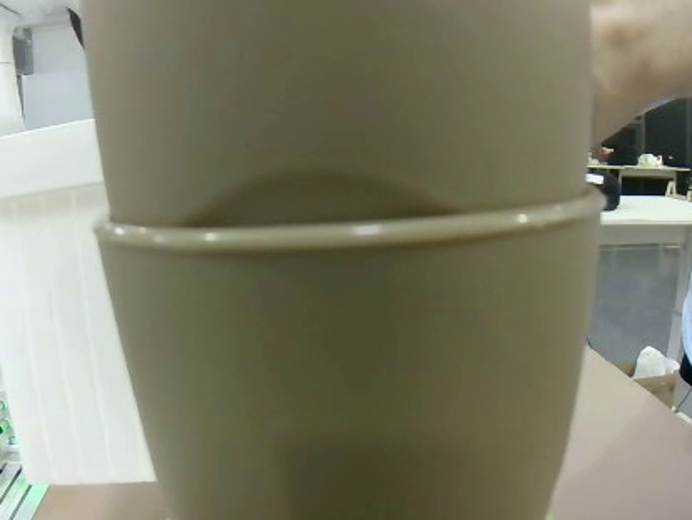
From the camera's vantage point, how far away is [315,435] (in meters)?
0.078

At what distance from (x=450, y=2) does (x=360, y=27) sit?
0.011 metres

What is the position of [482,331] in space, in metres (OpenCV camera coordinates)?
(0.018, 0.009, 0.076)

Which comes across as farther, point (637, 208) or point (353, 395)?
point (637, 208)

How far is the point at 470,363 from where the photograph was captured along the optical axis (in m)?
0.077

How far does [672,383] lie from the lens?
7.117 ft

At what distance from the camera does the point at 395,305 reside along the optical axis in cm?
7.2

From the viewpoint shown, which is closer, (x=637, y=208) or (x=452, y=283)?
(x=452, y=283)

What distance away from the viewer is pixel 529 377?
82 millimetres

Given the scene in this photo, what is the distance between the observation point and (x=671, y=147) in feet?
19.676

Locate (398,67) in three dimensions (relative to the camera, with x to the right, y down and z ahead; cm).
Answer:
(0.6, -2.2, 6.7)

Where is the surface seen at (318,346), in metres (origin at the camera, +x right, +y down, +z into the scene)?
(-0.003, 0.011, 0.074)

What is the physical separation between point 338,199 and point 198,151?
0.061ft

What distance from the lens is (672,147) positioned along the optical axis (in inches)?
235.92

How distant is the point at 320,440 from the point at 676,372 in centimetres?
250.5

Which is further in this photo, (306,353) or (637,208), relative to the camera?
(637,208)

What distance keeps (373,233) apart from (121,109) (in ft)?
0.128

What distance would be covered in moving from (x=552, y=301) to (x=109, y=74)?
0.228 ft

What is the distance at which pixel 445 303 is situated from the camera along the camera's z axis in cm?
7.3

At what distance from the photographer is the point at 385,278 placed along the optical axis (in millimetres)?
71

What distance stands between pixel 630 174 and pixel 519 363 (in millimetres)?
6538
